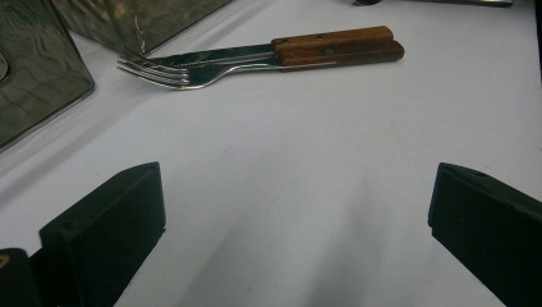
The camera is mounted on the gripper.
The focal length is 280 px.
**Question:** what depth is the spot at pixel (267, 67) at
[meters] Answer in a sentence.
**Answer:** Looking through the camera, the spot at pixel (267, 67) is about 0.197 metres away.

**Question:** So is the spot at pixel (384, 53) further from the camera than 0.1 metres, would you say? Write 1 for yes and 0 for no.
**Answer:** 1

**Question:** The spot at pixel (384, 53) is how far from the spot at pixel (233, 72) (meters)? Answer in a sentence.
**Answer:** The segment joining the spot at pixel (233, 72) and the spot at pixel (384, 53) has a length of 0.115 metres.

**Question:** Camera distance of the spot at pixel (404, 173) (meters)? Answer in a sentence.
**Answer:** Relative to the camera, the spot at pixel (404, 173) sits at a depth of 0.156 metres.

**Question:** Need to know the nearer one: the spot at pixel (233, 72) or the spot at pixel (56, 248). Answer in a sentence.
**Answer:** Of the spot at pixel (233, 72) and the spot at pixel (56, 248), the camera is closer to the spot at pixel (56, 248).

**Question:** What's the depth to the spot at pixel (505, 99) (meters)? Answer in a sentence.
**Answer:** The camera depth at the spot at pixel (505, 99) is 0.202 metres.

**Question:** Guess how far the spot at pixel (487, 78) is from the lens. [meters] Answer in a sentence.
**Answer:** The spot at pixel (487, 78) has a depth from the camera of 0.215 metres.

